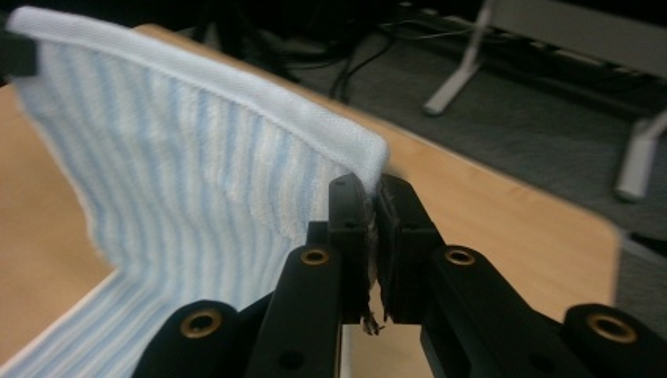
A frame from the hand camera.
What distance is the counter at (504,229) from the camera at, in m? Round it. approximately 0.38 m
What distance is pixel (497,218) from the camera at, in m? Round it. approximately 0.39 m
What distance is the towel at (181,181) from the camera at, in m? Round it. approximately 0.20 m
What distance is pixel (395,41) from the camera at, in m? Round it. approximately 1.93 m
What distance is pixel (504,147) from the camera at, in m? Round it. approximately 1.42 m
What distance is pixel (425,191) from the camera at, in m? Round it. approximately 0.41 m
